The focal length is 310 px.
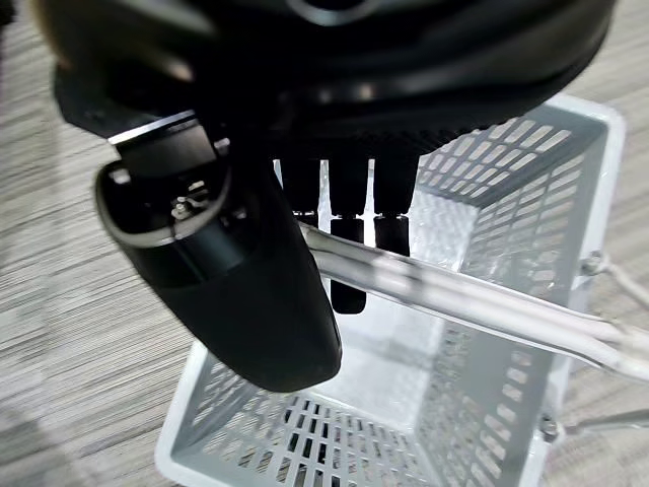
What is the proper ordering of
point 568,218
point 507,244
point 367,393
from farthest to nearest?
point 367,393
point 507,244
point 568,218

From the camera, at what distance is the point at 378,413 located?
0.415 meters

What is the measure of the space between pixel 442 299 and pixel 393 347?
359 mm

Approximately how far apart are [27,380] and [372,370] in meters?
0.776

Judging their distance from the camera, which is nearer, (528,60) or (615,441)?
(528,60)

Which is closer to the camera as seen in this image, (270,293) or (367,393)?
(270,293)

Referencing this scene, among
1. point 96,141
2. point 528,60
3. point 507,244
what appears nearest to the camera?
point 528,60

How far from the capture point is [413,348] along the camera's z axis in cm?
43.0

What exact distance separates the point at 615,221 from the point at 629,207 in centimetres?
5.1

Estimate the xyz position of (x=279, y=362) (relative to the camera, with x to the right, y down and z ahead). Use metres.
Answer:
(-0.011, 0.026, 0.072)

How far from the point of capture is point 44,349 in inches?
27.54

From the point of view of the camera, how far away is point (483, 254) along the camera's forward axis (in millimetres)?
382

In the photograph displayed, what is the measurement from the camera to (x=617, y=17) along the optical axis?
2.801 feet

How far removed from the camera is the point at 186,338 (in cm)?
67.5

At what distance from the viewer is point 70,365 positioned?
678mm

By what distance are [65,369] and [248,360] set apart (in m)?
0.855

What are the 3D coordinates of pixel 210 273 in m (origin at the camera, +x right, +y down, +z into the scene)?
(-0.020, 0.004, 0.054)

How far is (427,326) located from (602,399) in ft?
1.421

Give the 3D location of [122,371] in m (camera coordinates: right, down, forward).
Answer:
(-0.435, 0.256, 0.661)

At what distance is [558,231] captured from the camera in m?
0.255

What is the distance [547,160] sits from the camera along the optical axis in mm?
289

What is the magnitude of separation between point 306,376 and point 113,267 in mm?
856

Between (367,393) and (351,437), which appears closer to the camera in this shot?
(351,437)
